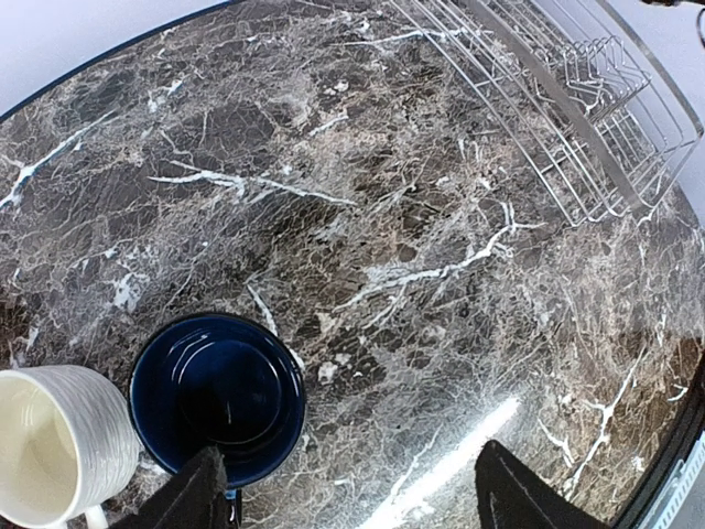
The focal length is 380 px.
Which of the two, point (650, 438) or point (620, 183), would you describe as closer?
point (620, 183)

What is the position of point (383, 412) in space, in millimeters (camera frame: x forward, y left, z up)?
(261, -30, -107)

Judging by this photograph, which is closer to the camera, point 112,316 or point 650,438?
point 112,316

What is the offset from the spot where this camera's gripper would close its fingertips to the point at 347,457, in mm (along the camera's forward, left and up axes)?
(155, -1, -83)

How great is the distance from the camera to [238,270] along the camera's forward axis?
0.269 meters

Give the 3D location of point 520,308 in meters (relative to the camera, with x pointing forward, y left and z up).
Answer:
(0.307, -0.156, -0.037)

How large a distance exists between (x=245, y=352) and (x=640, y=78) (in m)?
0.600

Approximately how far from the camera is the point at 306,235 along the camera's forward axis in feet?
0.939

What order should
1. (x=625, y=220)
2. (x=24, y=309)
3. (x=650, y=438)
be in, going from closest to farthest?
(x=24, y=309) < (x=650, y=438) < (x=625, y=220)

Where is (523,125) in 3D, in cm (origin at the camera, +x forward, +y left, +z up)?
(37.1, -20.2, 15.8)

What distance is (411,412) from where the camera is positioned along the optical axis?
0.265 meters

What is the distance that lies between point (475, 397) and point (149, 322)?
0.836 ft

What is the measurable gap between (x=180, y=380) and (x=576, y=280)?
1.187 ft

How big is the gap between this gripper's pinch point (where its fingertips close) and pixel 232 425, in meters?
0.169

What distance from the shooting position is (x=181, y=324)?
17.4 cm

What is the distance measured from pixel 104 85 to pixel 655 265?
658 millimetres

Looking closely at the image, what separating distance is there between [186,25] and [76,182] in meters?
0.205

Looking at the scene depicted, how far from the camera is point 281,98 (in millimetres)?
316

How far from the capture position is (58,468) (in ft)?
0.633

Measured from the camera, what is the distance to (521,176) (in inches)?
13.71

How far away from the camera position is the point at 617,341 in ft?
1.059

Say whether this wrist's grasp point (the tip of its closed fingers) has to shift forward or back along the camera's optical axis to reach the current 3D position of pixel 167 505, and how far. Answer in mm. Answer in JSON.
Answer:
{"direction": "back", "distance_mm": 31}

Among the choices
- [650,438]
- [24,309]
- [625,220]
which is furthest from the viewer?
[625,220]

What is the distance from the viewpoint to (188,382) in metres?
0.233

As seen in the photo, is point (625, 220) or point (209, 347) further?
point (625, 220)

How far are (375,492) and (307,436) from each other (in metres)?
0.067

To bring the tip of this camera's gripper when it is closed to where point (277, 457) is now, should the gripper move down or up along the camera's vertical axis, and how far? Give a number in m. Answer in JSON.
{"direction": "down", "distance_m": 0.040}
